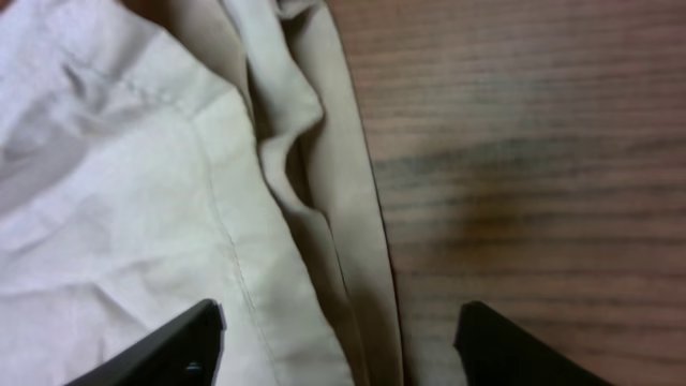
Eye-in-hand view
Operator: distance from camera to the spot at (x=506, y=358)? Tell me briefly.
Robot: 2.8 in or so.
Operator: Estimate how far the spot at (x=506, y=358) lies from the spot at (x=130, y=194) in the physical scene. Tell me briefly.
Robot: ~6.9 in
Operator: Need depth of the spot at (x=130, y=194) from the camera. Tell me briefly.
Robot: It's roughly 6.8 in from the lens.
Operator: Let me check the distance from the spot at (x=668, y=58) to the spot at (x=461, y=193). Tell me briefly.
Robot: It comes to 3.0 in.
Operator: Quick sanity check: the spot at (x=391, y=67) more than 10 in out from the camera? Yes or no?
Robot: No.
